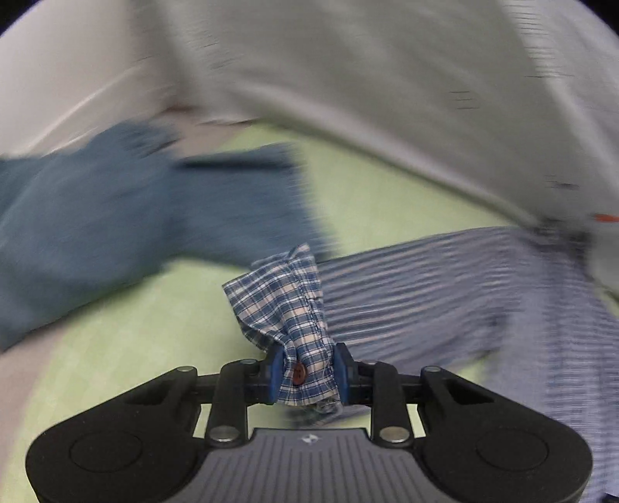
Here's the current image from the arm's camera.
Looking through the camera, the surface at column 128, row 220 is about 219 mm away.
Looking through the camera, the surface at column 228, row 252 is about 259 mm away.
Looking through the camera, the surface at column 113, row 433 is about 50 mm away.
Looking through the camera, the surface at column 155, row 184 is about 259 mm away.
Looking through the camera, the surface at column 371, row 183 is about 384 mm away.
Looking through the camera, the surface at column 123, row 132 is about 299 mm away.
